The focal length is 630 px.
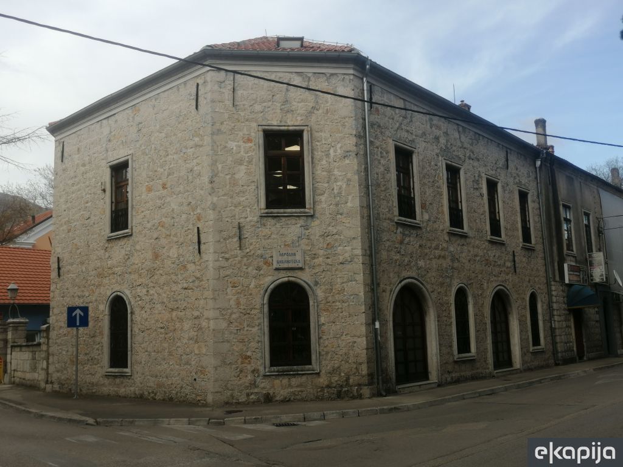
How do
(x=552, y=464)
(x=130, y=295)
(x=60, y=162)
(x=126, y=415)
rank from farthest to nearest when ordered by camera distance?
(x=60, y=162) > (x=130, y=295) > (x=126, y=415) > (x=552, y=464)

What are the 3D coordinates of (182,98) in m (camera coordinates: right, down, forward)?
(-3.01, -3.16, 14.83)

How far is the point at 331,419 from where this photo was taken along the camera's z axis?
11.6 meters

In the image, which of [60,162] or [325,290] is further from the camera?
[60,162]

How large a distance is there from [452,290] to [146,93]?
9.53 m

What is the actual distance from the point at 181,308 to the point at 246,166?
3.48m

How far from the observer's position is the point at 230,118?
1416cm

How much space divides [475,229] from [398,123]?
4.73 m

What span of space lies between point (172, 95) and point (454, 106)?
8046 mm

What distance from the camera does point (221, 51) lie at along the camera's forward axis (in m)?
14.1

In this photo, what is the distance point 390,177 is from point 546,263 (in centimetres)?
1022

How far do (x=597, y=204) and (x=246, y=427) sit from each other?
75.6ft

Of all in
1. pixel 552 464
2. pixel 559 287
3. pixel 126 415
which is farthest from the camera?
pixel 559 287

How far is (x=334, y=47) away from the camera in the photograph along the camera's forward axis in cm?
1538

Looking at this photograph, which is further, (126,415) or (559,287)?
(559,287)

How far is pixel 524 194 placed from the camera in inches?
891

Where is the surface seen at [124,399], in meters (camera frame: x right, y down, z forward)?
(-4.44, 3.93, 15.01)

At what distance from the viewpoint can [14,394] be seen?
16.9 meters

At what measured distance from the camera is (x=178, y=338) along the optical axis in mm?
14125

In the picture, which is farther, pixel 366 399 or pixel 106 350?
pixel 106 350

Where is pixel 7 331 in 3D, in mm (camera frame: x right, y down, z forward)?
(-9856, 3167, 20531)

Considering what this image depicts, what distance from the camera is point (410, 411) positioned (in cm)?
1233

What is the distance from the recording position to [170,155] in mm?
14977
